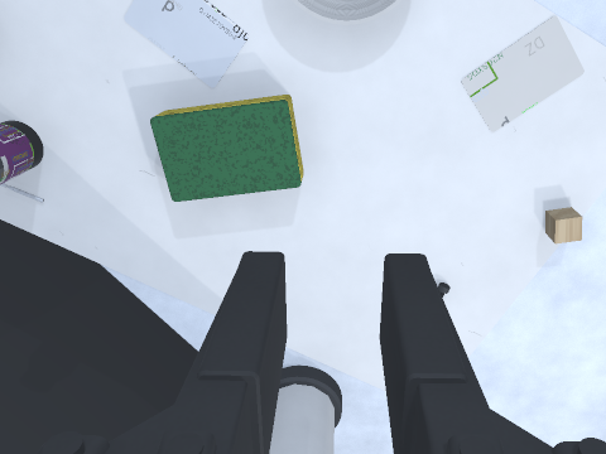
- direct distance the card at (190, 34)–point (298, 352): 0.322 m.
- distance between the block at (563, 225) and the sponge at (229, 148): 0.295 m.
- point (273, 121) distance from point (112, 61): 0.145 m.
